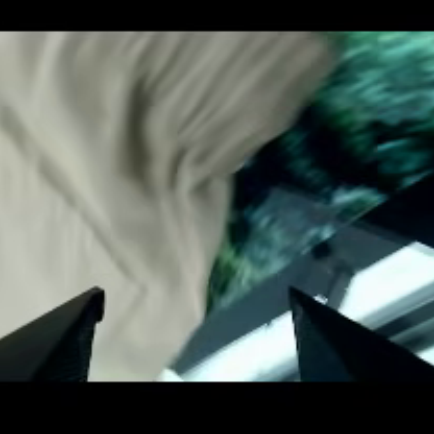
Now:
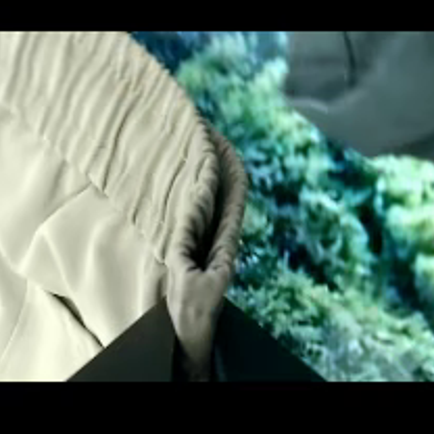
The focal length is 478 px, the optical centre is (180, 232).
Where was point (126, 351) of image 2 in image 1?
on the gripper
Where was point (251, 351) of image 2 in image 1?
on the gripper
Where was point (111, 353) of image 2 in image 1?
on the gripper
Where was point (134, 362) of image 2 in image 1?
on the gripper
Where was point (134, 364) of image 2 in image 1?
on the gripper
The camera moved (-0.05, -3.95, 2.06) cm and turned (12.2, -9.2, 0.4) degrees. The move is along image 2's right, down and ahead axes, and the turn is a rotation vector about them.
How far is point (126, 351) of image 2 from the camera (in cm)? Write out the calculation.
In image 1: it moves with the camera, so can't triangulate
Estimated depth ≈ 11.3 cm
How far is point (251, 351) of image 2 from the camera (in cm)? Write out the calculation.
In image 1: it moves with the camera, so can't triangulate
Estimated depth ≈ 11.4 cm
